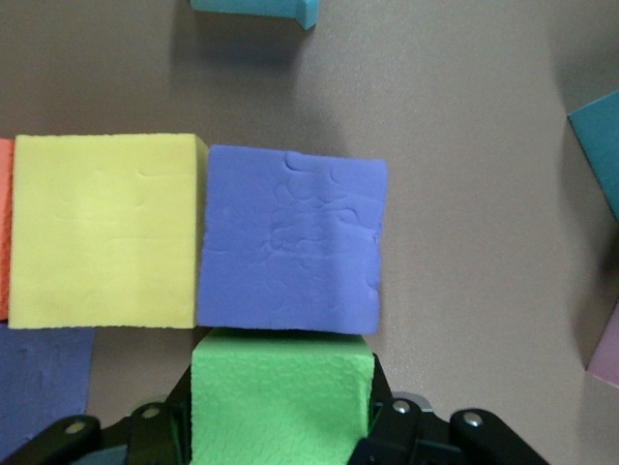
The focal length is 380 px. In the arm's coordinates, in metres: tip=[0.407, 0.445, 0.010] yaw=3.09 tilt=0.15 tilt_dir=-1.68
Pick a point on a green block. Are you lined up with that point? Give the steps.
Green block: pixel (281, 397)
Spot straight below the gripper: (287, 370)
Offset right in the picture ≈ 0.000 m
Offset up in the picture ≈ 0.006 m, after correcting for the viewing angle (in raw pixels, the point is below the landing spot)
Picture right, in the arm's axes = (cos(yaw), sin(yaw)) = (cos(3.09), sin(3.09)) = (-0.999, 0.052)
Picture up, in the arm's axes = (-sin(yaw), cos(yaw)) = (-0.052, -0.999)
Move = offset right * picture right + offset up * picture up = 0.000 * (-0.999, 0.052) + 0.006 * (-0.052, -0.999) = (0.000, -0.006) m
New position = tip + move = (0.407, 0.445) + (0.000, -0.006) = (0.407, 0.439) m
Distance to move = sqrt(0.000^2 + (-0.006)^2) = 0.006 m
Lined up (within 0.02 m)? 0.006 < 0.02, so yes
